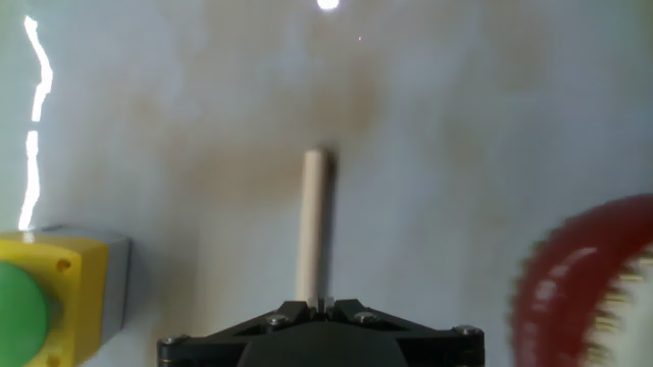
Operator: Which one is closer up, the spot at pixel (12, 326) or the spot at pixel (558, 17)?
Robot: the spot at pixel (12, 326)
Operator: Measure how far the spot at pixel (267, 294) and the spot at pixel (558, 17) are from each other.
Robot: about 28.3cm
Operator: Distance from the spot at pixel (534, 229) to the spot at pixel (155, 187)?
Robot: about 26.9cm
Operator: How far back from the lens is the spot at pixel (534, 229)?
Robot: about 32.5cm
